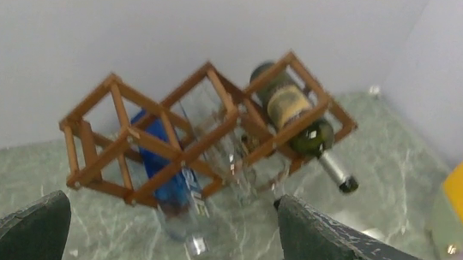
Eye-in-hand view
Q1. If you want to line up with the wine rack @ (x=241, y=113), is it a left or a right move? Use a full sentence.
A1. For alignment with the wine rack, the direction of travel is right.

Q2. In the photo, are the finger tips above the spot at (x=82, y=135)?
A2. No.

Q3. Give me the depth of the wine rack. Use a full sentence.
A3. The wine rack appears at a camera distance of 52.2 cm.

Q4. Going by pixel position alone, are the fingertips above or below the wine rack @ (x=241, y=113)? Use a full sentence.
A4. In the photo, the fingertips are below the wine rack @ (x=241, y=113).

